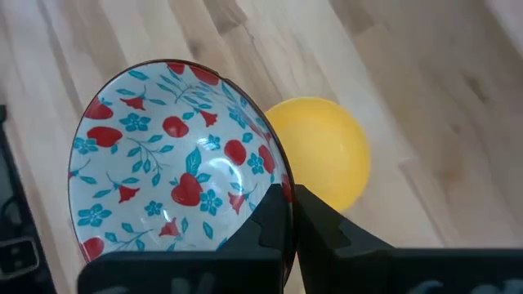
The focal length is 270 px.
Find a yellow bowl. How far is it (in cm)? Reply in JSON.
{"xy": [319, 131], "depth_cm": 29.3}
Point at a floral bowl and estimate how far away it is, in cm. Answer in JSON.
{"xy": [178, 162], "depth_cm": 15.4}
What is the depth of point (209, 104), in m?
0.132
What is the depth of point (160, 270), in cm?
3.6
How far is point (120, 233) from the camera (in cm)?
14.6
